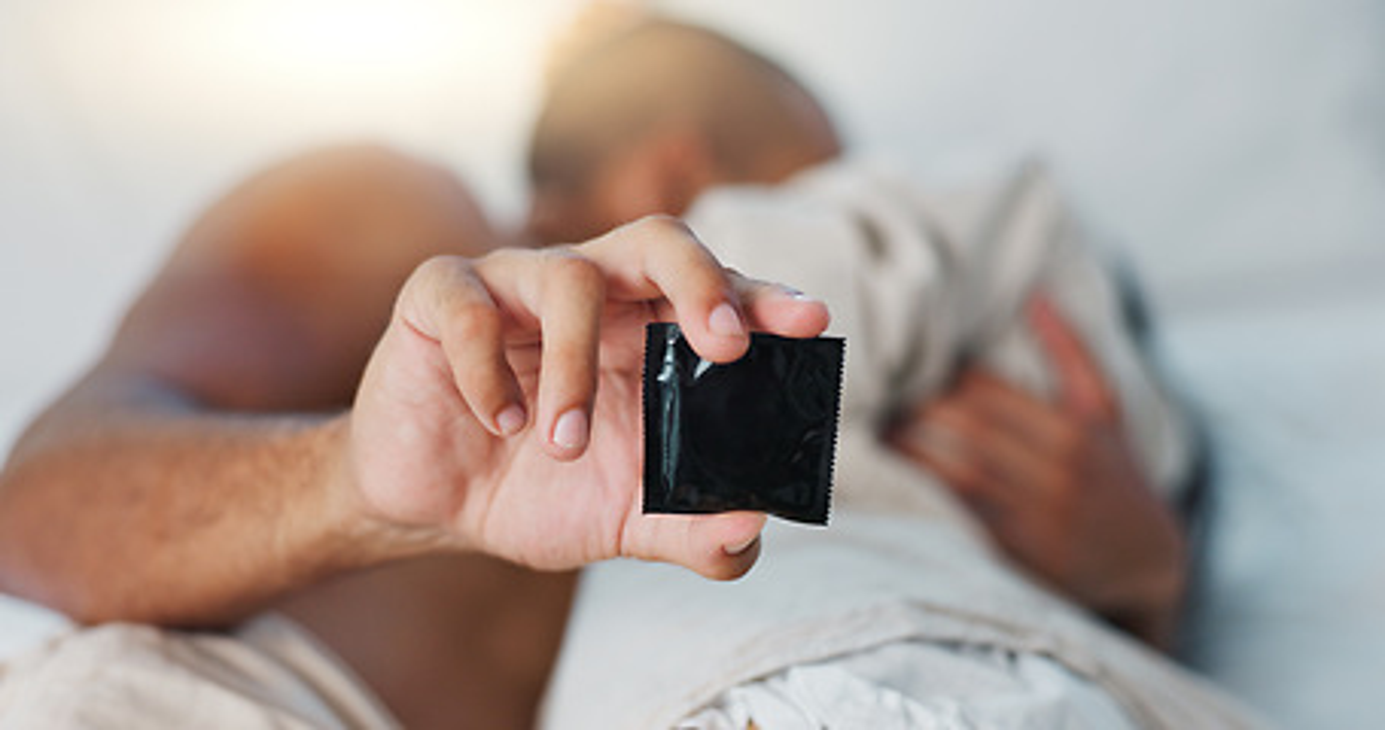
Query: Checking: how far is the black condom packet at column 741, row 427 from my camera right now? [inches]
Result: 19in
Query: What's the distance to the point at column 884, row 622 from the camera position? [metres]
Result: 0.58m
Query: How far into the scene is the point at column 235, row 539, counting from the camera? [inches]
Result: 26in
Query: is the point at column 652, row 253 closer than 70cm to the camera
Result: Yep
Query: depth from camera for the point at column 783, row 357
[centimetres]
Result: 49cm
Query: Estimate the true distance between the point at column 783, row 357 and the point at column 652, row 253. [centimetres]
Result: 5cm
